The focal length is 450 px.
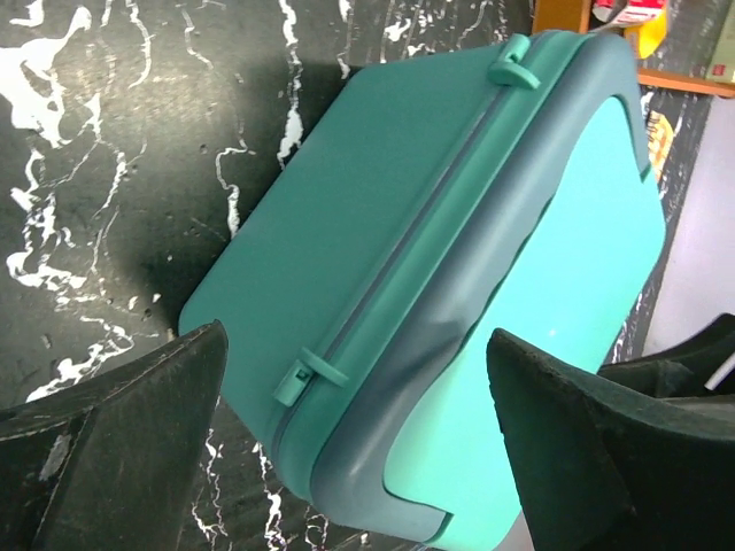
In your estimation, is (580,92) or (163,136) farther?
(163,136)

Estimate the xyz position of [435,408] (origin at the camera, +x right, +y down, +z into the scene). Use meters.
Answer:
(0.026, 0.045, 0.155)

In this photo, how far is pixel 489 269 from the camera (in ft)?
0.508

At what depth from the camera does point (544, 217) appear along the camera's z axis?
16.6 centimetres

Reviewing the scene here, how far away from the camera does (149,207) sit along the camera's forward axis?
0.224 m

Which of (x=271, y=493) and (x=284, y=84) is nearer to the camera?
(x=284, y=84)

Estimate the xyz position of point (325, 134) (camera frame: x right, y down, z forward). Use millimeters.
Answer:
(-18, -78, 246)

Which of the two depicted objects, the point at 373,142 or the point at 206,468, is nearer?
the point at 373,142

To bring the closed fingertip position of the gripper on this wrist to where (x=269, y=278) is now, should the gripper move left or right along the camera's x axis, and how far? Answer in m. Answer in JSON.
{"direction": "left", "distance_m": 0.039}

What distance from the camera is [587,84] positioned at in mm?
162

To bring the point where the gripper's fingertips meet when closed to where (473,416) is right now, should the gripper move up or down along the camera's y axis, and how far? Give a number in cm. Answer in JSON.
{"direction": "down", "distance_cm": 3.3}

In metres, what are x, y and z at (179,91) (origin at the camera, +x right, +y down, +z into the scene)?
(-0.088, -0.091, 0.218)

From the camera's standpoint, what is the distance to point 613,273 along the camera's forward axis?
21.8 cm

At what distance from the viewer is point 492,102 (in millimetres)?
173

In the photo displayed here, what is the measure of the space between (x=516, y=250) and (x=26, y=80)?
206 millimetres

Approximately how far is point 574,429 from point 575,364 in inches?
5.88

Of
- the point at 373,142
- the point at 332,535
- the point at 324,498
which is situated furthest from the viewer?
the point at 332,535

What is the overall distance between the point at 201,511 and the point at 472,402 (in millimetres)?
222

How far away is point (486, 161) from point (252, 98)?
0.142m

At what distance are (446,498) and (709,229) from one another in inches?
30.55

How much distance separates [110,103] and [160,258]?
7.7cm

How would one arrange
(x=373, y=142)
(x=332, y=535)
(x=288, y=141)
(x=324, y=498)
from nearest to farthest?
1. (x=324, y=498)
2. (x=373, y=142)
3. (x=288, y=141)
4. (x=332, y=535)

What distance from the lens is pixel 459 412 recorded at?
0.539ft

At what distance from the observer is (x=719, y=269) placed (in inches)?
28.09

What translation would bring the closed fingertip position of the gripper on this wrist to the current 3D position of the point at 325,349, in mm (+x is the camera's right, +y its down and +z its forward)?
(-10, 5, 5)

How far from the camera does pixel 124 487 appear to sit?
0.087 meters

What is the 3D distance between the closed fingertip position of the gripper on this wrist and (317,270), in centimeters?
4.3
